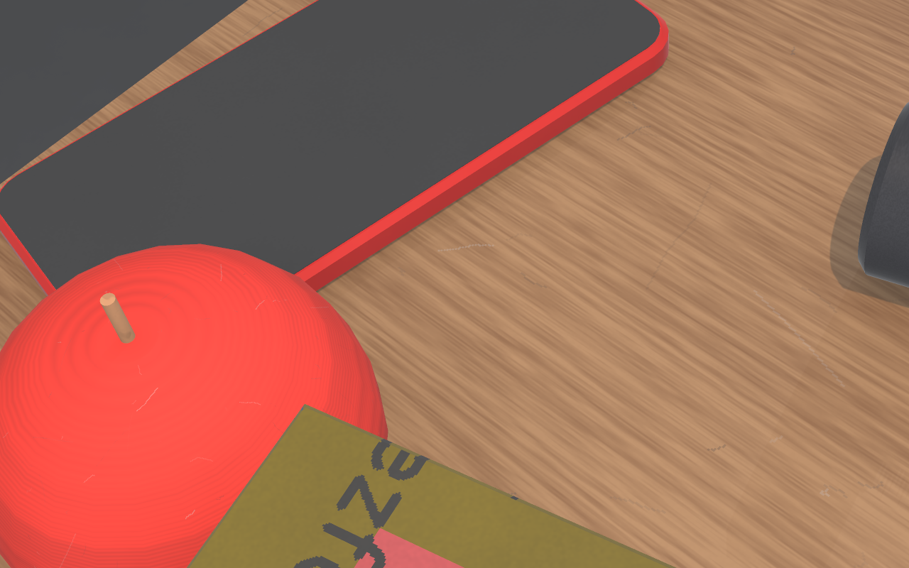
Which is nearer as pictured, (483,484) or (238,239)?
(483,484)

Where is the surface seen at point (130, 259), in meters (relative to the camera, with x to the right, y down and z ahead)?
(-0.056, -0.004, 0.256)

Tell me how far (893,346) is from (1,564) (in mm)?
184

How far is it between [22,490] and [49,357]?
0.022m

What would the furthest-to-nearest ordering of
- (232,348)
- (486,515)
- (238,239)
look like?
1. (238,239)
2. (232,348)
3. (486,515)

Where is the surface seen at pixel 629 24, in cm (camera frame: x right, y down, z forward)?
(4.2, -6.2, 35.2)

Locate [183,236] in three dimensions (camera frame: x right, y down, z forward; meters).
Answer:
(-0.061, -0.011, 0.330)

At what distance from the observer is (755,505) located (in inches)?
10.98

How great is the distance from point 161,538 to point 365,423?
0.041m

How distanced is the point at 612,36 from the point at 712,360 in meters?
0.091

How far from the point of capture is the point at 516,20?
0.359 meters

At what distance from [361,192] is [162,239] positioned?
0.046 metres

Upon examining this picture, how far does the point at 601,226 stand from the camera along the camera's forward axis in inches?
12.83

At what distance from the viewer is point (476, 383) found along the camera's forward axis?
1.000ft

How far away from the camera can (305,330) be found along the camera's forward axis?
0.247 meters

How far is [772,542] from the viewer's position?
0.898ft

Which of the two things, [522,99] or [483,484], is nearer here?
[483,484]

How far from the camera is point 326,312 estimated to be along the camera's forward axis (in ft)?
0.846

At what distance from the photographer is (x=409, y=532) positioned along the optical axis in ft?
0.636

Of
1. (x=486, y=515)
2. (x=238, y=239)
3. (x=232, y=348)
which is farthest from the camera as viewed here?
(x=238, y=239)

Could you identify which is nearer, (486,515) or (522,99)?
(486,515)

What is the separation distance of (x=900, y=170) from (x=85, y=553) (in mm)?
163

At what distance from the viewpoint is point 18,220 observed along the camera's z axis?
1.114 ft
